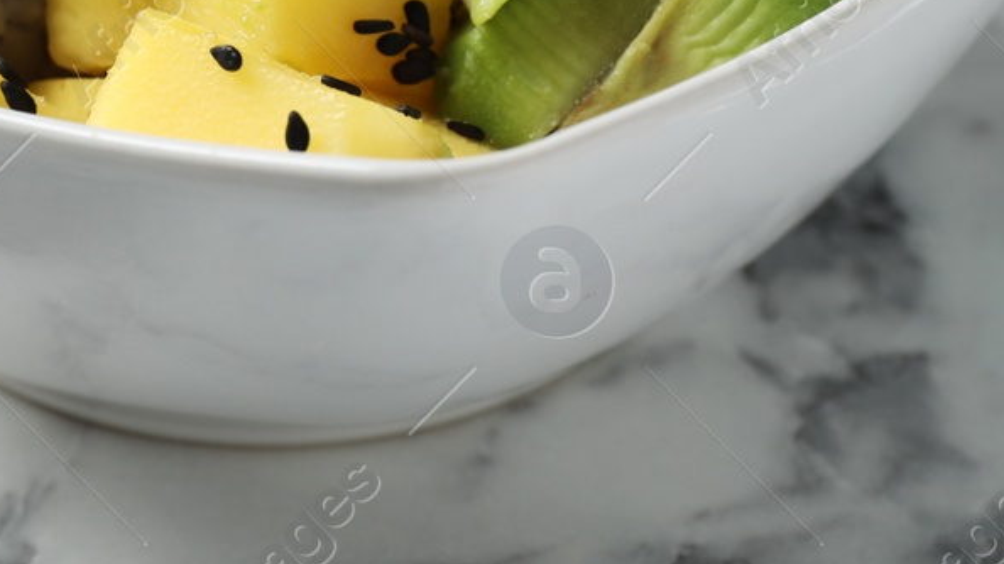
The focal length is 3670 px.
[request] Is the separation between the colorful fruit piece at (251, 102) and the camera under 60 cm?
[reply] yes
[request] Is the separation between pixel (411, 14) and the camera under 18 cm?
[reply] no
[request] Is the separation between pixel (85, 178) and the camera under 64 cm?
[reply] yes
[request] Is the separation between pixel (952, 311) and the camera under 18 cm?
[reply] no
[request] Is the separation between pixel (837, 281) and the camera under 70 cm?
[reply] yes
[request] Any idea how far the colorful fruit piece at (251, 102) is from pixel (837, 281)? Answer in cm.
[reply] 7.9 cm
